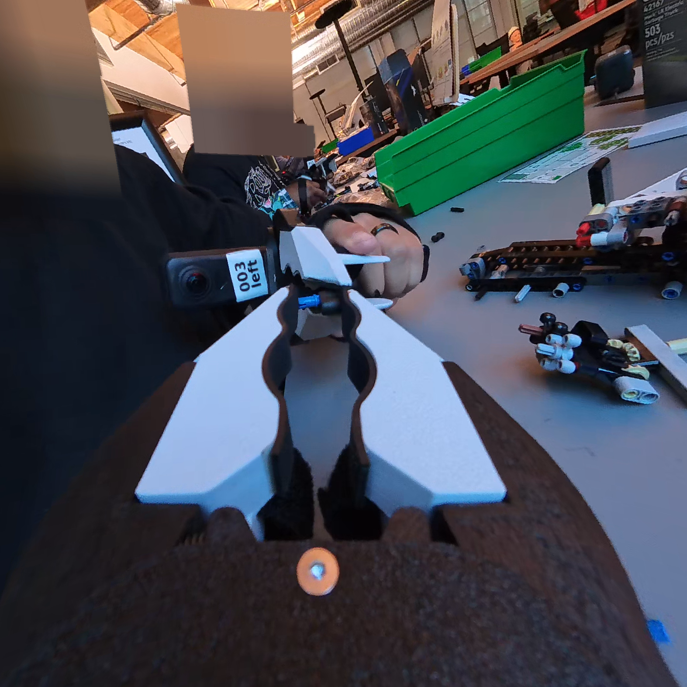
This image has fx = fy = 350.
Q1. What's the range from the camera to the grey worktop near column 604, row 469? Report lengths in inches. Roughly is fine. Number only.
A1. 6

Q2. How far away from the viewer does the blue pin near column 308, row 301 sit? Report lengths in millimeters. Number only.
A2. 152

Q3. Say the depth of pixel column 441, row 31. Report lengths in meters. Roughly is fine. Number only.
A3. 1.06

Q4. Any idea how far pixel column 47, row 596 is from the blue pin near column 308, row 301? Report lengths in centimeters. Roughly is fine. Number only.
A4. 12

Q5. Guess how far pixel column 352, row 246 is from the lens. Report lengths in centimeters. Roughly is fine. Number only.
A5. 19

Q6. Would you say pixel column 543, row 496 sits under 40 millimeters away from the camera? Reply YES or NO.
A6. NO.

